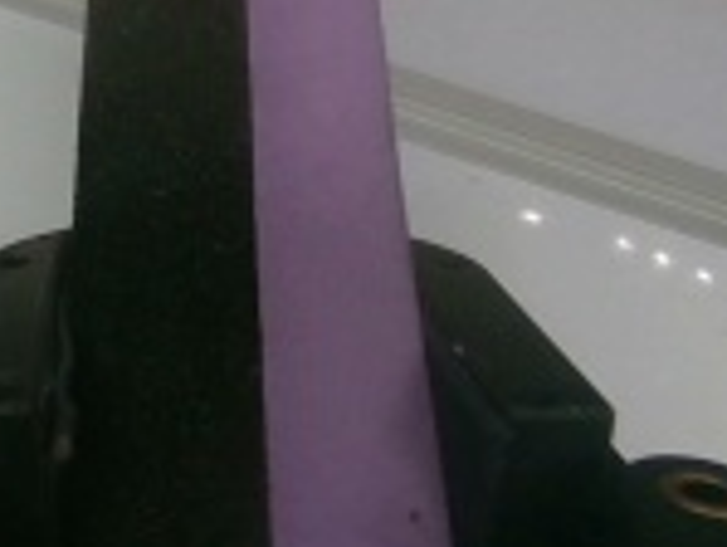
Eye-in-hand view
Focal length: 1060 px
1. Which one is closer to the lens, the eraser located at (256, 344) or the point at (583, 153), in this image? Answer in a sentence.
Measured from the camera, the closer of the eraser located at (256, 344) and the point at (583, 153) is the eraser located at (256, 344).
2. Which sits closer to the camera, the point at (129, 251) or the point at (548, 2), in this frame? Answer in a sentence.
From the camera's viewpoint, the closer of the point at (129, 251) and the point at (548, 2) is the point at (129, 251).
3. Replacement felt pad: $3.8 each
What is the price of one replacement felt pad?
One replacement felt pad costs $3.8.
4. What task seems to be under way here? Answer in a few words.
Wiping a whiteboard
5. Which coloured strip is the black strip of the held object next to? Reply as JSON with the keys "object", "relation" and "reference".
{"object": "black strip", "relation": "next to", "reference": "purple strip"}
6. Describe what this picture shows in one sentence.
A two-tone black and purple block sits between dark gripper parts, in front of a glossy white surface with a pale rail and small bright reflections.
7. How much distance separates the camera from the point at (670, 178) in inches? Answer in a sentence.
From where the picture was taken, the point at (670, 178) is about 9 inches away.
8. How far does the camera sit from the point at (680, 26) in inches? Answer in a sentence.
Looking through the camera, the point at (680, 26) is about 11 inches away.
